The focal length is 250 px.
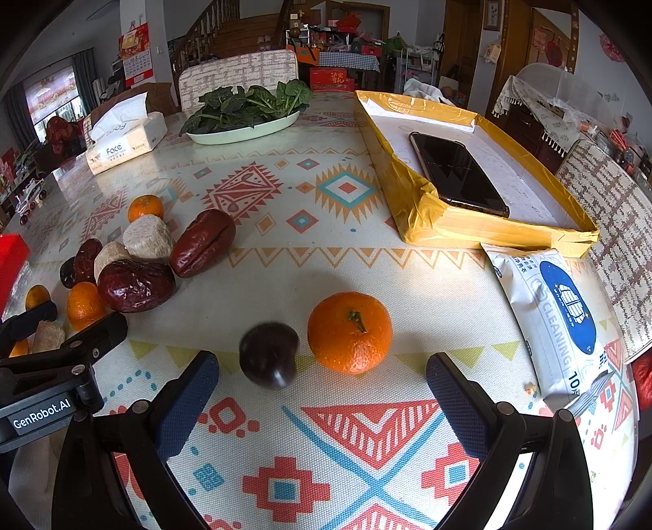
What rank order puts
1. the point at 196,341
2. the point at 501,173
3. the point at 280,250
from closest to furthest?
the point at 196,341 < the point at 280,250 < the point at 501,173

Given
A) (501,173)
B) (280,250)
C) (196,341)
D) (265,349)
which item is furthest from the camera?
(501,173)

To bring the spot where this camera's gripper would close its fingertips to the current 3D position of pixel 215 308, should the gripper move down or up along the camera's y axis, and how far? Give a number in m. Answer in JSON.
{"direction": "up", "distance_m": 0.022}

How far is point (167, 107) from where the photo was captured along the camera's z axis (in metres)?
0.592

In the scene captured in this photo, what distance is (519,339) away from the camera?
11.6 centimetres

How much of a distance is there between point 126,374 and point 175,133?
0.418 meters

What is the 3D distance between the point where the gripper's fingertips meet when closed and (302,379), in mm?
24

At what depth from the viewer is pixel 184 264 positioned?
12.9 centimetres

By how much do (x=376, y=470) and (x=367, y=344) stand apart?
0.058 metres

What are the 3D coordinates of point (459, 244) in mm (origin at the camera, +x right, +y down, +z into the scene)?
(94, -25, 152)

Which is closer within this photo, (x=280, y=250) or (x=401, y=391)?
(x=401, y=391)

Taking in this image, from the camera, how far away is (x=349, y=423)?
3.81 inches

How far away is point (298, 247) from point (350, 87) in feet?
7.259

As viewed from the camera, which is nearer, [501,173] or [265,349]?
[265,349]

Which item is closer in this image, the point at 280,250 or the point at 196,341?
the point at 196,341

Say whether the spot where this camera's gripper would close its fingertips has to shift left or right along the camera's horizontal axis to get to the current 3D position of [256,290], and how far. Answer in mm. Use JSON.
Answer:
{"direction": "left", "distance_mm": 38}

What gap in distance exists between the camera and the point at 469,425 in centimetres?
6.4

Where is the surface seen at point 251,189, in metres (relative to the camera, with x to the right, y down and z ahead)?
(-0.060, -0.079, 0.199)

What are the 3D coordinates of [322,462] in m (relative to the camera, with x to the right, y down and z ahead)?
(0.000, 0.077, 0.086)

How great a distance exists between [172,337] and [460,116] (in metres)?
0.489

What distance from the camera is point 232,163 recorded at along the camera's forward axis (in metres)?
0.233

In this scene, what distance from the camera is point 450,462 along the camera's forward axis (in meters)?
0.081

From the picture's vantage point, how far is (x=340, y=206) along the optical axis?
0.183 meters

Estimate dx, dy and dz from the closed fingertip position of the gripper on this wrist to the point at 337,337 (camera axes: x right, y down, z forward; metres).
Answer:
(0.005, -0.015, -0.036)

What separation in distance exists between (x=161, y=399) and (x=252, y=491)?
0.058 metres

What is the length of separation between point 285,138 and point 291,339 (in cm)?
25.9

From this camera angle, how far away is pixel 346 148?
25.0 cm
